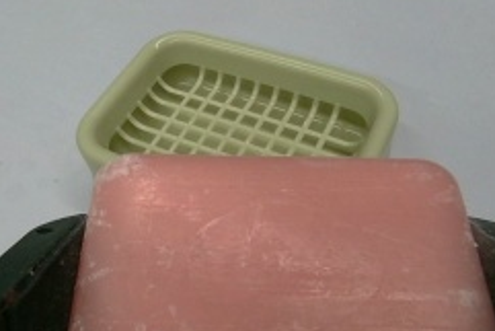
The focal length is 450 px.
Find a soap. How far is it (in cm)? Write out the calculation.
Position in the image: (282, 309)
Edge pixels: (74, 292), (487, 292)
Apparent size = 487 − 74 = 413 px
Physical size ≈ 7.2 cm
Distance = focal length × physical size / apparent size = 450 × 7.2 / 413 = 7.8 cm
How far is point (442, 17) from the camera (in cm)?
24.8
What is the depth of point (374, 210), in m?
0.083
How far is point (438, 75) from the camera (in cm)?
22.7
